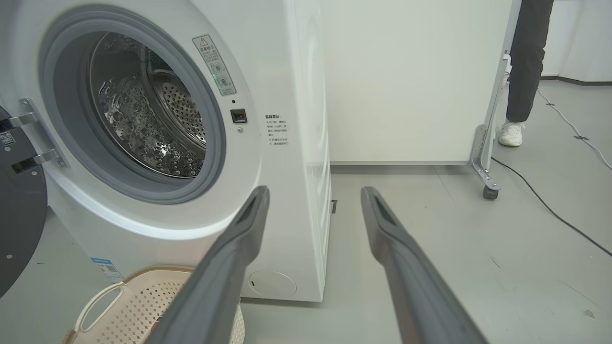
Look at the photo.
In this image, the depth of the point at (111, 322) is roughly 18.3 inches.
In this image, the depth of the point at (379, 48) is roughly 32.2 inches.
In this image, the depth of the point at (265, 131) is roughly 13.3 inches.
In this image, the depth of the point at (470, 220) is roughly 30.4 inches.
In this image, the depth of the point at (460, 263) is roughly 24.9 inches.
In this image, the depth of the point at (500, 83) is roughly 31.9 inches.
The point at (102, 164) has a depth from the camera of 17.8 inches.
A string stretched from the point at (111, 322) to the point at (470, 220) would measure 40.1 inches.
